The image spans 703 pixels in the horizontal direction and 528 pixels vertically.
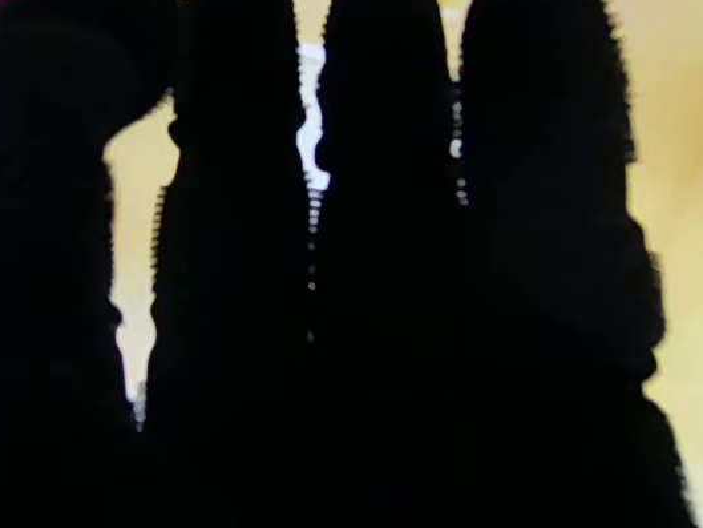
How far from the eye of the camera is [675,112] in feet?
1.43

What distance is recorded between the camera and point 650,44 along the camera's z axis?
1.397ft

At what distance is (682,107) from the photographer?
0.43m

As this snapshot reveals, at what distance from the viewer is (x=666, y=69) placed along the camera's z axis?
42.9 cm

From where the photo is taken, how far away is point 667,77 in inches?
16.92
